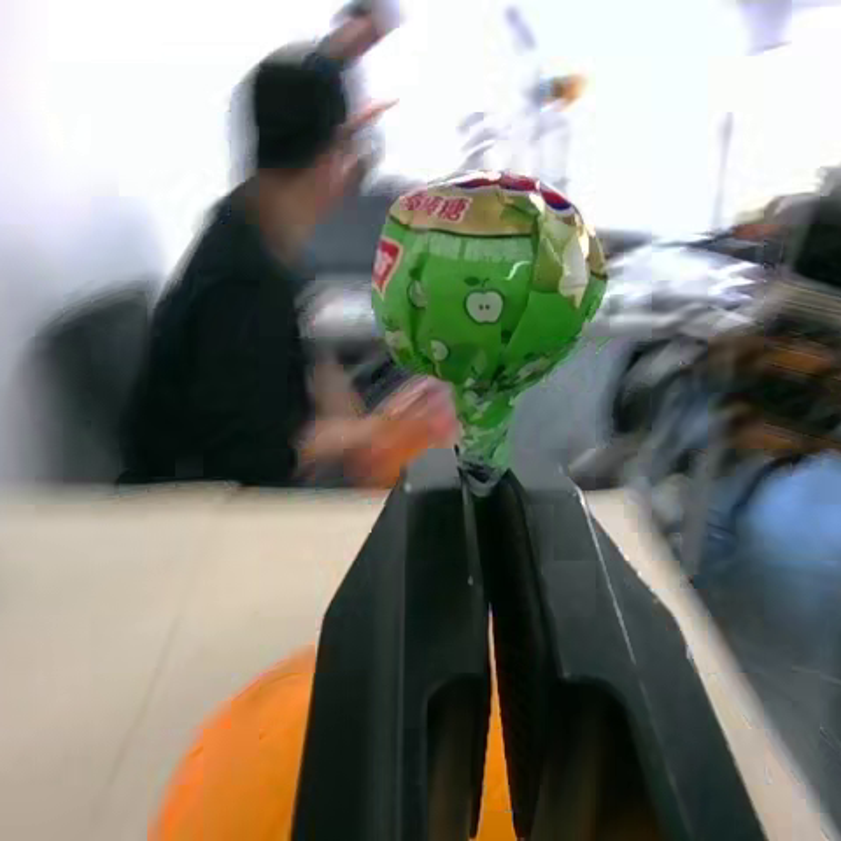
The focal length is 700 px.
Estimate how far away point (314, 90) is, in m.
0.905
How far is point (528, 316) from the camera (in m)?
0.081
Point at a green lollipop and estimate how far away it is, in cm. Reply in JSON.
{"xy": [487, 270], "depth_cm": 8.0}
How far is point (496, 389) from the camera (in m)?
0.084
